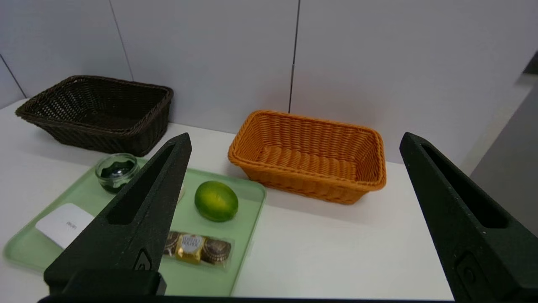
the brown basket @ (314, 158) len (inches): 11.4
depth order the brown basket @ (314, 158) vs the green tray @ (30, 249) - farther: brown basket
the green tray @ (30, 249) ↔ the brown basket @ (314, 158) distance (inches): 21.4
